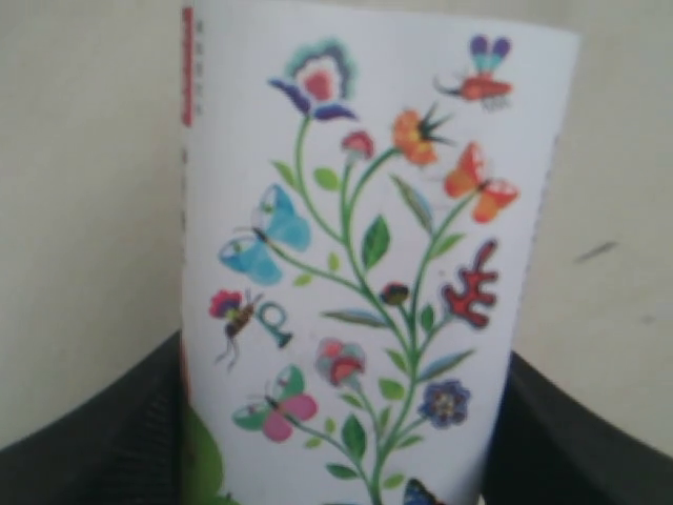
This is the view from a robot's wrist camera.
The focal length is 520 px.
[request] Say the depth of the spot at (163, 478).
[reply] Approximately 9.0 centimeters.
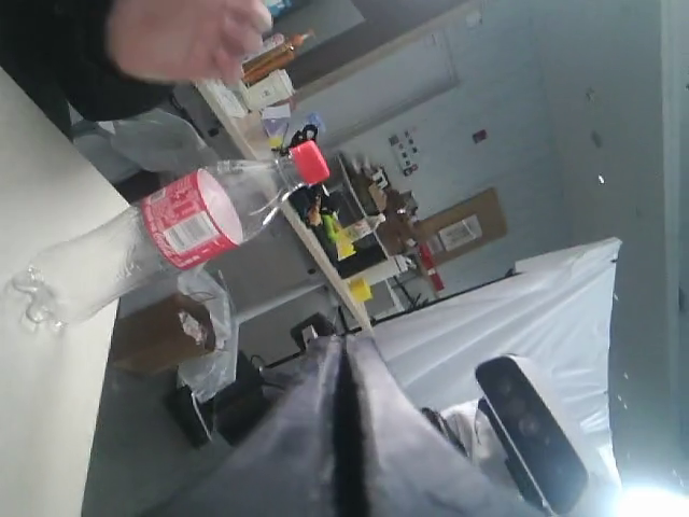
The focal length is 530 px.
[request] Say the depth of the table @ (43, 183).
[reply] Approximately 47.3 centimeters.
